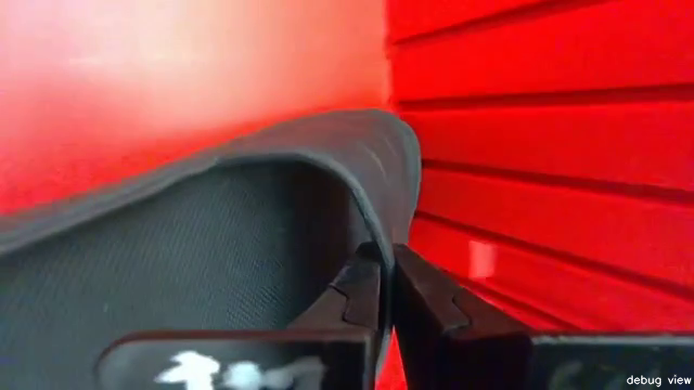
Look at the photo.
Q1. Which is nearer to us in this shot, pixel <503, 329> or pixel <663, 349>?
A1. Pixel <663, 349>

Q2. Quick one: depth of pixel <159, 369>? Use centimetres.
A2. About 3.5 cm

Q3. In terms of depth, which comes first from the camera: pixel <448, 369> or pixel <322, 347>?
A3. Pixel <322, 347>

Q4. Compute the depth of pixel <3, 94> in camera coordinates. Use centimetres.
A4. About 10.1 cm

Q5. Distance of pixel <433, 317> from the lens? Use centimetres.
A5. About 6.3 cm

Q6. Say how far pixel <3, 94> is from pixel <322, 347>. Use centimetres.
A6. About 12.7 cm

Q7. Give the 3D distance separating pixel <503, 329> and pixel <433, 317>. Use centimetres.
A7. About 1.2 cm

